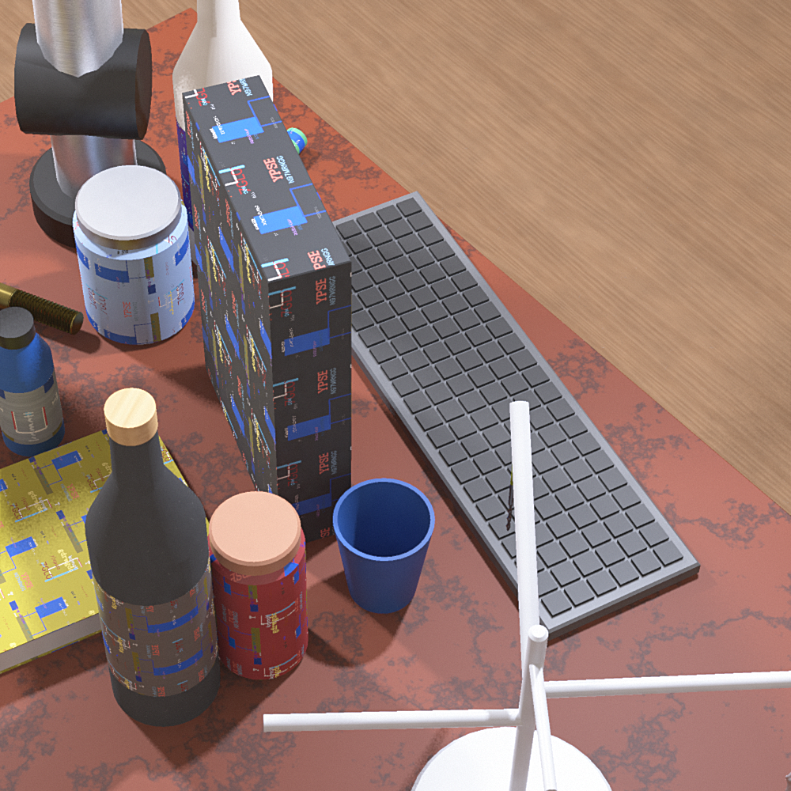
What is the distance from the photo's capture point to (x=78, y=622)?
1.40m

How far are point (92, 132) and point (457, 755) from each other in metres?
0.58

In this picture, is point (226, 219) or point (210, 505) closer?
point (226, 219)

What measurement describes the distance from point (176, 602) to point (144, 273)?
1.145ft

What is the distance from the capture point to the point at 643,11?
3.05 m

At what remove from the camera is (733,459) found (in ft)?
8.19

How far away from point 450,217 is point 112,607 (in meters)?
1.55

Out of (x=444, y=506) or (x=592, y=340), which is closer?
(x=444, y=506)

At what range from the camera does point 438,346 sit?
5.171ft

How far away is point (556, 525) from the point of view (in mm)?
1467

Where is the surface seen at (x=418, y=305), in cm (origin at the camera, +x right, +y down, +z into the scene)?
(1.9, -7.2, 160.5)

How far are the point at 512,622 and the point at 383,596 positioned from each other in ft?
0.32

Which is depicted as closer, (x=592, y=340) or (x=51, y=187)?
(x=51, y=187)

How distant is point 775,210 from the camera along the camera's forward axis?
2777 mm

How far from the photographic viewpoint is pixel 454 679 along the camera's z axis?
1.40m

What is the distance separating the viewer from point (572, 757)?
1348 millimetres

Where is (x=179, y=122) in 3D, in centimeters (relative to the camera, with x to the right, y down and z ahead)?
(-16.7, -21.1, 153.8)
